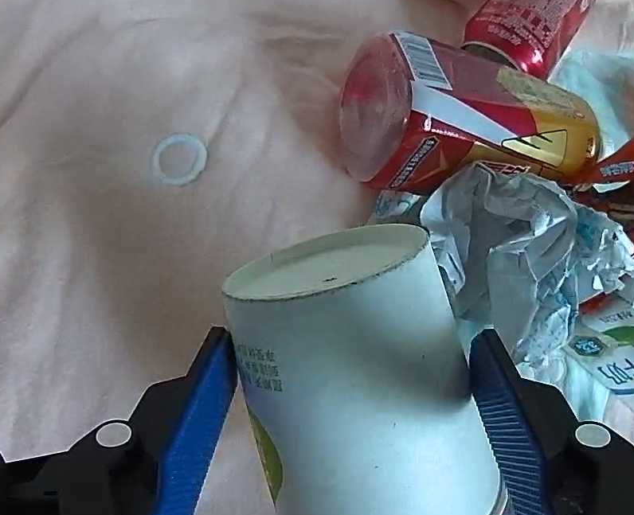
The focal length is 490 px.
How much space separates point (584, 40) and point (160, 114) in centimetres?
32.6

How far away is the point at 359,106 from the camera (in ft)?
0.73

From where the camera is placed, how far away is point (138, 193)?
7.95 inches

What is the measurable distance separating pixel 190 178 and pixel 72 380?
0.10 meters

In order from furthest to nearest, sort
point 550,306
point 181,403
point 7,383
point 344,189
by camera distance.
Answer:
point 344,189
point 550,306
point 7,383
point 181,403

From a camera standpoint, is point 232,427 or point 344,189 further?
point 344,189

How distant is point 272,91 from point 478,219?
122mm

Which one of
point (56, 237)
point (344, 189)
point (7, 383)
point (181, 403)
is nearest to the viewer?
point (181, 403)

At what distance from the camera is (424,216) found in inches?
8.79

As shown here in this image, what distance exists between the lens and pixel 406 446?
0.10 m

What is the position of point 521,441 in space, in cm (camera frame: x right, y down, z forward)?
(3.7, 3.5, 8.1)

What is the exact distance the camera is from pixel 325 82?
10.12 inches

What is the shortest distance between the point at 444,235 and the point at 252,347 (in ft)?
0.45

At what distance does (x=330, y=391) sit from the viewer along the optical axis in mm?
98

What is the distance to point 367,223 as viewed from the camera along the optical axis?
0.23 metres

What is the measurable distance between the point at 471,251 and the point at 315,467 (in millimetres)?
149

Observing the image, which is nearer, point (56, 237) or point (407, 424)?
point (407, 424)

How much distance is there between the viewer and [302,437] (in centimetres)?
10.1

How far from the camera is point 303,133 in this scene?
241 millimetres

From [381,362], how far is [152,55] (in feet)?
0.66

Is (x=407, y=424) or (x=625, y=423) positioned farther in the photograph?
(x=625, y=423)

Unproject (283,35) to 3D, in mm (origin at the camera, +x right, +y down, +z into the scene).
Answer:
(-21, -125, 258)

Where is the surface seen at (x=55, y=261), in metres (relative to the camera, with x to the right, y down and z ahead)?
(-0.106, 0.004, 0.179)
